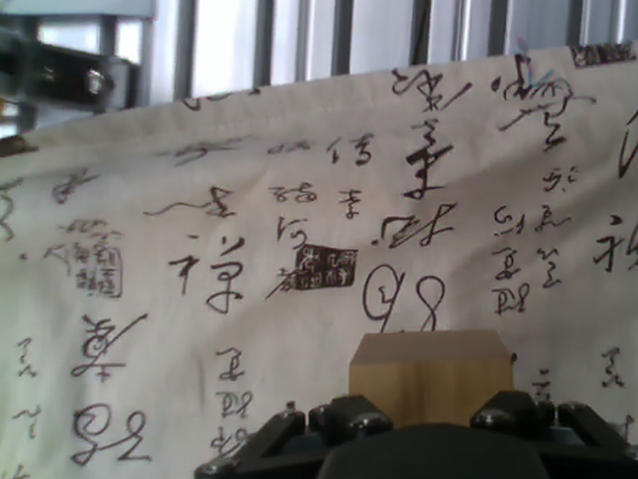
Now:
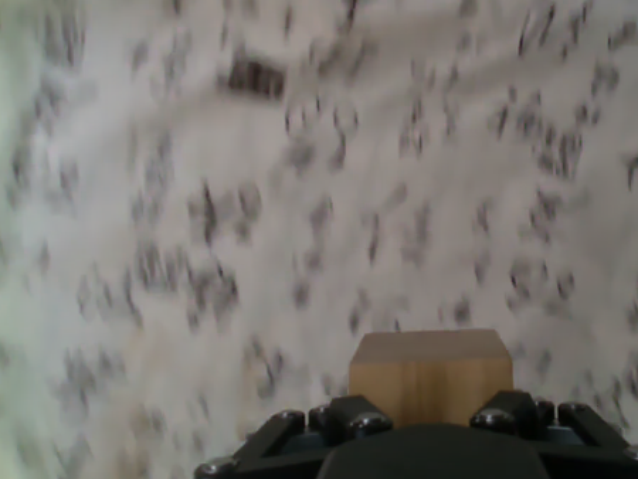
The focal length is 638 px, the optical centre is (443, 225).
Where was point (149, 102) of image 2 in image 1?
[207, 315]
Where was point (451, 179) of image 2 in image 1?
[564, 329]
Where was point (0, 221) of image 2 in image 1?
out of view
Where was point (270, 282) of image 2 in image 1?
out of view
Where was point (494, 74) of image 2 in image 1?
[592, 203]
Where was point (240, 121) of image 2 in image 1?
[312, 313]
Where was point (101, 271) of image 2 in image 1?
out of view
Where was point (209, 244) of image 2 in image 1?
hidden
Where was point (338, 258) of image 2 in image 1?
hidden
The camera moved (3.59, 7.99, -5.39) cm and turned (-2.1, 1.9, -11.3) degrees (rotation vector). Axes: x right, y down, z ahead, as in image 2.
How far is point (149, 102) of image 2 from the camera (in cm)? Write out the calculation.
In image 1: (207, 315)
Lens distortion: small
Corrected for the turn = (207, 315) rotated by (2.1, -1.9, 11.3) degrees = (173, 242)
Shift in y = 242 − 102 = 140 px
Pixels from centre = 242 − 225 = 17 px
Depth = (focal length × move down − pixels from centre × move ahead) ÷ shift = (638 × 7.99 − 17 × (-5.39)) ÷ 140 = (5097.62 − (-91.63)) ÷ 140 = 5189.25 ÷ 140 = 37.1 cm
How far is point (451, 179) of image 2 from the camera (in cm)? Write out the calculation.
In image 1: (564, 329)
Lens distortion: small
Corrected for the turn = (564, 329) rotated by (2.1, -1.9, 11.3) degrees = (522, 324)
Shift in y = 324 − 179 = 145 px
Pixels from centre = 324 − 225 = 99 px
Depth = (focal length × move down − pixels from centre × move ahead) ÷ shift = (638 × 7.99 − 99 × (-5.39)) ÷ 145 = (5097.62 − (-533.61)) ÷ 145 = 5631.23 ÷ 145 = 38.8 cm
